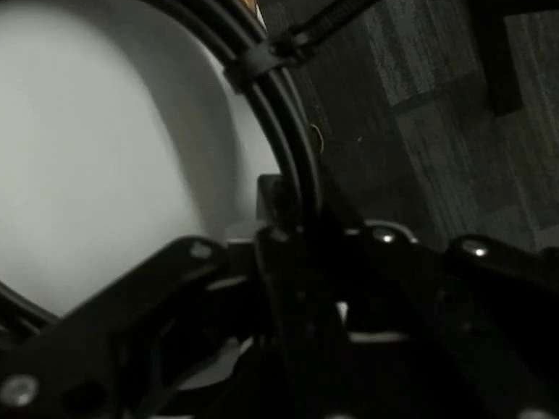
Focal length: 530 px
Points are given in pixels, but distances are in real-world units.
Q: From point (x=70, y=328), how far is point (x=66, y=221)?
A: 0.120m
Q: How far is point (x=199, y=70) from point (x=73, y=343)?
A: 0.134m
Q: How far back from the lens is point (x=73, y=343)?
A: 0.090m
